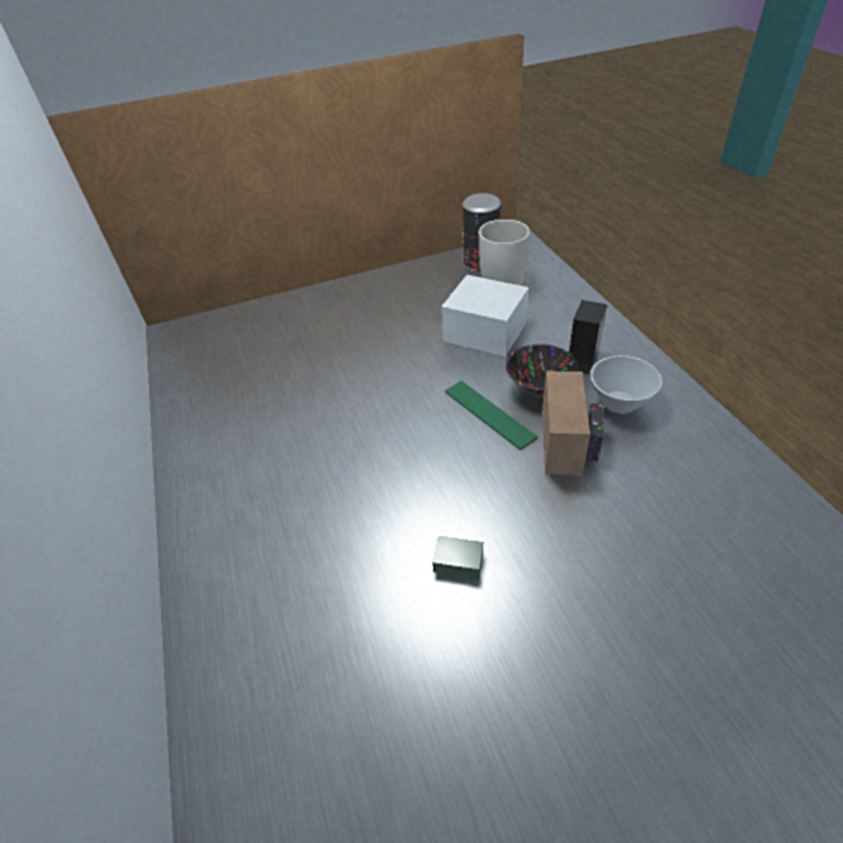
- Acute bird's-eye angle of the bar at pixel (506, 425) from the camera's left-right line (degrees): 51
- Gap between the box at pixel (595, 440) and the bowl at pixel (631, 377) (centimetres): 1.7
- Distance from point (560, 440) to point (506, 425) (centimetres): 11.6
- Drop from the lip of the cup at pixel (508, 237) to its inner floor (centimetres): 11.2
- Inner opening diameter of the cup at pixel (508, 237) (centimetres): 7.6
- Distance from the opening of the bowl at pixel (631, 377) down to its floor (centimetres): 4.5
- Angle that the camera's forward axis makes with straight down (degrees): 45
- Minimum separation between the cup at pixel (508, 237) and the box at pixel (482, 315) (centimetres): 3.0
